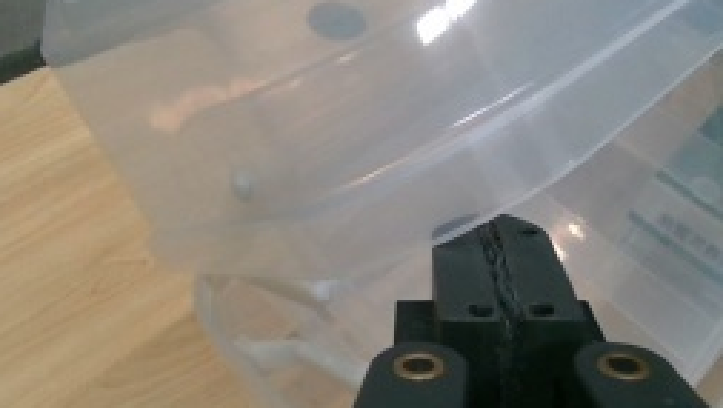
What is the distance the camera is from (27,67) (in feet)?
4.29

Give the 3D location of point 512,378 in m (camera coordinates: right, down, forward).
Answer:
(0.020, 0.023, 0.080)

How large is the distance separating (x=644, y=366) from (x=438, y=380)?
0.02m

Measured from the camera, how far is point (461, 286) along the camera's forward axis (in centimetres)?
8.9

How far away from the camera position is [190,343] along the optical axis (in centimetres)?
33.2

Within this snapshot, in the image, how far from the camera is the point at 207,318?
1.102ft

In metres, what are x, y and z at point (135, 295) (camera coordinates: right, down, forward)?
(-0.122, 0.050, 0.349)

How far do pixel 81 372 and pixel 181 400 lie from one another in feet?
0.17

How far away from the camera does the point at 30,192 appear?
39.1 cm

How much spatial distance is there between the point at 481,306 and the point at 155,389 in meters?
0.27

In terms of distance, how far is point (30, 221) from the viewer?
1.237 feet

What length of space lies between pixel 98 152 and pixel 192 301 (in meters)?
0.13

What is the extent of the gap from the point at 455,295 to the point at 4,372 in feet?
1.01

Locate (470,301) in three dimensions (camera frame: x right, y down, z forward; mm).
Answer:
(15, 14, 85)

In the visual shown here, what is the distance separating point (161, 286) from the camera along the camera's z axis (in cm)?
35.3

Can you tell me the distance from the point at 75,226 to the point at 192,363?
0.12 m

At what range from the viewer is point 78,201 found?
1.273ft

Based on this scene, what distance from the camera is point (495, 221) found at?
0.12 meters
